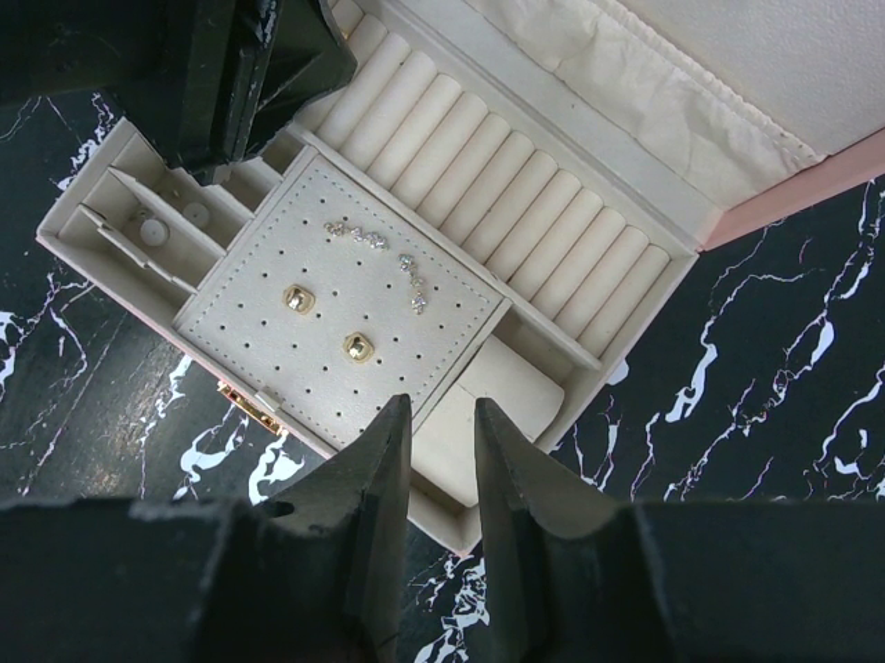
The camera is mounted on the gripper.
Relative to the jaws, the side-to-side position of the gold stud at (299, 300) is 6.1cm left.
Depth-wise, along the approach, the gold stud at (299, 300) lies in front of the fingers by 8.0cm.
